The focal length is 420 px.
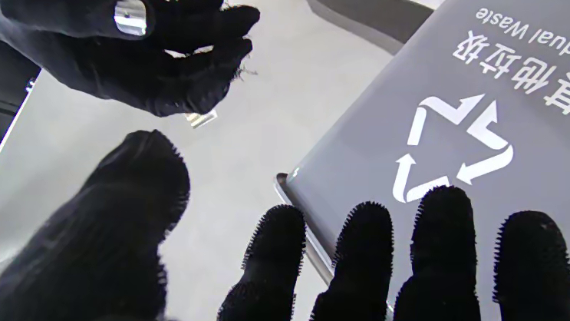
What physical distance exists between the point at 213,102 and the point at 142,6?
0.237 feet

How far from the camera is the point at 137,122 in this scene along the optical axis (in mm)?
937

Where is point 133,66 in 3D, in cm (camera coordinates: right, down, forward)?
(-9.2, -5.7, 26.1)

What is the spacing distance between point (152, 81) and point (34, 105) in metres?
0.956

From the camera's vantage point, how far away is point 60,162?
1.030 m

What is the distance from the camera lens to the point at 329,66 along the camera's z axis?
2.296 ft

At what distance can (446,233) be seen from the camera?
0.111 metres

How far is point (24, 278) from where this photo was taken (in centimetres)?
6.3

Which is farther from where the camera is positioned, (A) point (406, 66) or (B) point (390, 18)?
(B) point (390, 18)

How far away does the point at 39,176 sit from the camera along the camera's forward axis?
41.69 inches

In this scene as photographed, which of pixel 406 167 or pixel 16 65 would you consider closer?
pixel 406 167

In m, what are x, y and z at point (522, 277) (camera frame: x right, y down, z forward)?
(0.059, 0.029, 0.100)

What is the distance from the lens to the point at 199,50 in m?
0.283

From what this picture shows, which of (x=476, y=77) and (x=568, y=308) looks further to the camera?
(x=476, y=77)

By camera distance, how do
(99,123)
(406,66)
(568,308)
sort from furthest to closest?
1. (99,123)
2. (406,66)
3. (568,308)

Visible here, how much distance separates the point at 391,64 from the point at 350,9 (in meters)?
0.438

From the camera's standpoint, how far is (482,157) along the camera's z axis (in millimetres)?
239

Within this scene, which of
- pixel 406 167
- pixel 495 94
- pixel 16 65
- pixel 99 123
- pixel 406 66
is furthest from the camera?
pixel 16 65

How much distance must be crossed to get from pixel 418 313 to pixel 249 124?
2.243 ft

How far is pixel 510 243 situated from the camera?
105 mm

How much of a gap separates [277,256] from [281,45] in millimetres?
701

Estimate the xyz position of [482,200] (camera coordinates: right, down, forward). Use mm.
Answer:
(112, 22, 230)

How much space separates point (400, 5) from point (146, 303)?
2.230 ft
